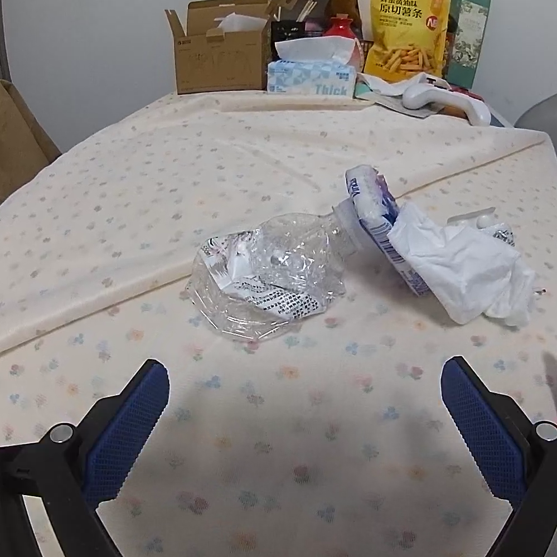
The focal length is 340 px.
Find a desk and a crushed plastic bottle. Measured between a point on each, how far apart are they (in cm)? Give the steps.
Desk: at (81, 221), depth ≈ 25.1 cm
Crushed plastic bottle: at (267, 277), depth ≈ 18.8 cm
Gap in the image plane ≈ 17.8 cm
Depth gap = 25.1 − 18.8 = 6.3 cm
Total distance = √(gap in the image plane² + depth gap²) = √(17.8² + 6.3²) = 18.9 cm
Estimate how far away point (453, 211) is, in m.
0.285
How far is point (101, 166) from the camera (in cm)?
32.4
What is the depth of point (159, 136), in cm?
37.9
